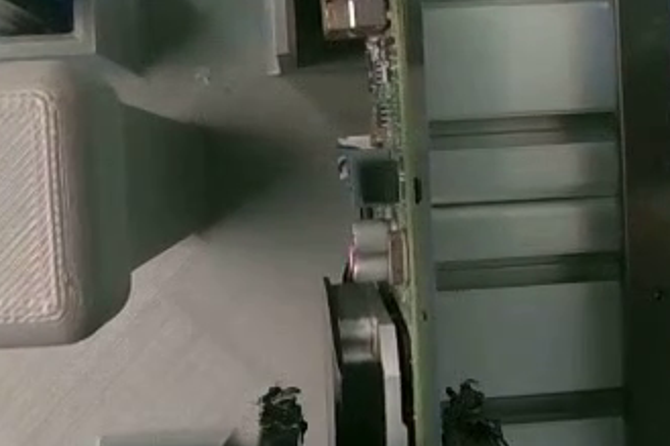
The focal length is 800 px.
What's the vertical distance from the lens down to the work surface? The camera is 0.220 m above the work surface.
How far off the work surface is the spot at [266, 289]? Measured up from the work surface, the spot at [266, 289] is at 0.000 m.
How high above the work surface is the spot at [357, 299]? Measured up from the work surface, the spot at [357, 299] is at 0.068 m.
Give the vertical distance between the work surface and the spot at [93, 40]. Measured up from the work surface, the spot at [93, 40] is at 0.041 m.
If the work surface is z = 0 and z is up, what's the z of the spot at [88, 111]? Measured up from the work surface, the spot at [88, 111] is at 0.139 m.
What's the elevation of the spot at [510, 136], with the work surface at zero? Measured up from the work surface, the spot at [510, 136] is at 0.000 m.
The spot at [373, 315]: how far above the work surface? Measured up from the work surface, the spot at [373, 315] is at 0.072 m.
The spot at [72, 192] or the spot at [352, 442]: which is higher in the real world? The one that's higher is the spot at [72, 192].
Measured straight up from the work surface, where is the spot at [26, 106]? Measured up from the work surface, the spot at [26, 106] is at 0.142 m.
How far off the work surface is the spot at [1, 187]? Measured up from the work surface, the spot at [1, 187] is at 0.142 m.
